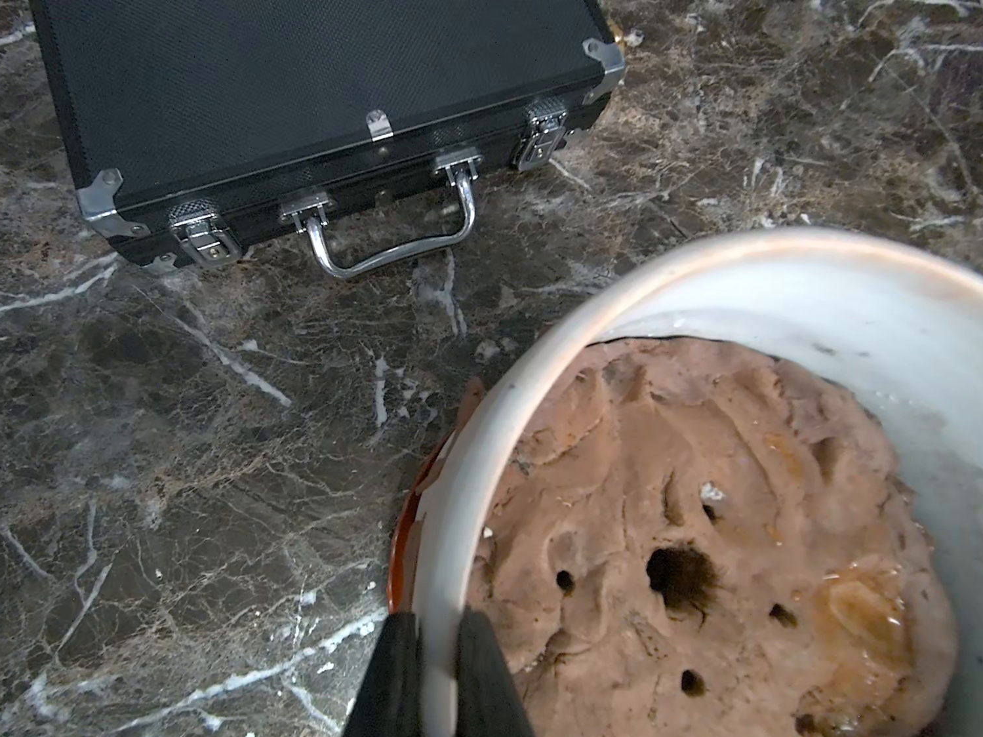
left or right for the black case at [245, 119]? left
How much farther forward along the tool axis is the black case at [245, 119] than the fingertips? 19.3 centimeters
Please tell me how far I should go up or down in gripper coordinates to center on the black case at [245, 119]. up 9.8 centimeters
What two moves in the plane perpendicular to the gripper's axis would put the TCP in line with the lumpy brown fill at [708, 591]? right 8.3 centimeters, then down 2.6 centimeters
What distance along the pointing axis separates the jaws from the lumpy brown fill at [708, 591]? 3.0 centimeters
